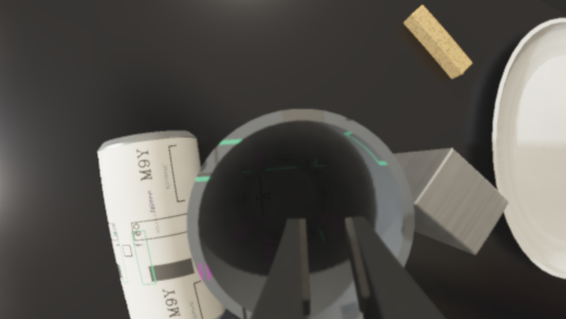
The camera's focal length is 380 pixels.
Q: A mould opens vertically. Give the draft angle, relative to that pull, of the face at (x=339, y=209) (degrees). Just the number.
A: 11
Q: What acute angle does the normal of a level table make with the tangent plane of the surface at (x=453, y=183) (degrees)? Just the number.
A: 90
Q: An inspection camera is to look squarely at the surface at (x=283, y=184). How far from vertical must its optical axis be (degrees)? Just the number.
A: 0
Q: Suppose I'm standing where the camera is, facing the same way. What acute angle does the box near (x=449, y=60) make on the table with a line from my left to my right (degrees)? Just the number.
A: 48
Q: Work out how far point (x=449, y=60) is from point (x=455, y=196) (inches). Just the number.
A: 5.5
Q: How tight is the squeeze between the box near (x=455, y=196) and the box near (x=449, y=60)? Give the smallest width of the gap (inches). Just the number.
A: 3.4
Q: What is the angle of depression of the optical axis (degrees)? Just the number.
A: 86
